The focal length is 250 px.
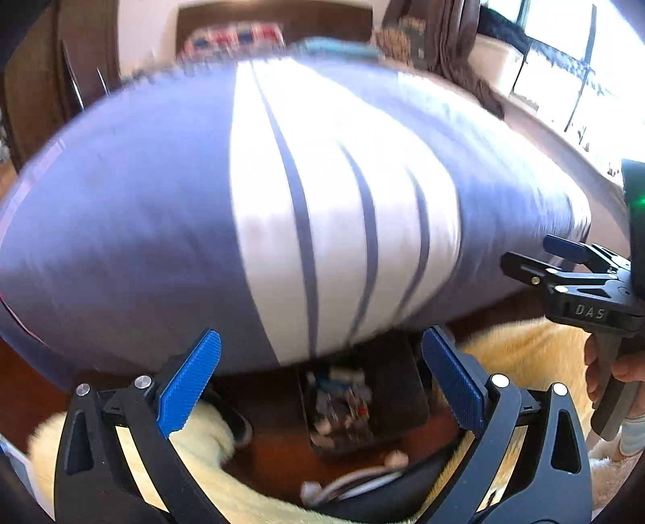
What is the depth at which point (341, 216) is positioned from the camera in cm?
18.2

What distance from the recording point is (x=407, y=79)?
0.74 m

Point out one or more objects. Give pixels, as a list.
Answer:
- dark bin (397,389)

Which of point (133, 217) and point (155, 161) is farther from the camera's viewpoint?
point (155, 161)

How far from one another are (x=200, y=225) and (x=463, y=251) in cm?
23.9

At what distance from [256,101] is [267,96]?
3.5 cm

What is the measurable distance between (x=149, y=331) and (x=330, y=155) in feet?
0.73

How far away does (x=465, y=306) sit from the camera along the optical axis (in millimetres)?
348

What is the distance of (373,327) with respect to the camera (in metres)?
0.31

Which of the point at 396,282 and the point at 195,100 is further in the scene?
the point at 195,100

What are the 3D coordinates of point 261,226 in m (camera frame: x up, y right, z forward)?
(0.023, -0.043, 0.168)

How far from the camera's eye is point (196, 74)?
542mm

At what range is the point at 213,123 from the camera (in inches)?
9.69

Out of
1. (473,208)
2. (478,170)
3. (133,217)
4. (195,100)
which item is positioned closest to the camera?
(133,217)

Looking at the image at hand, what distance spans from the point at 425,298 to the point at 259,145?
0.25 metres

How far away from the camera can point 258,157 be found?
194 millimetres

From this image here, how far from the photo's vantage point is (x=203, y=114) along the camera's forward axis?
268 mm

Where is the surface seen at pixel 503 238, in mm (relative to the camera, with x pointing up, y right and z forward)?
(25, 215, 239)
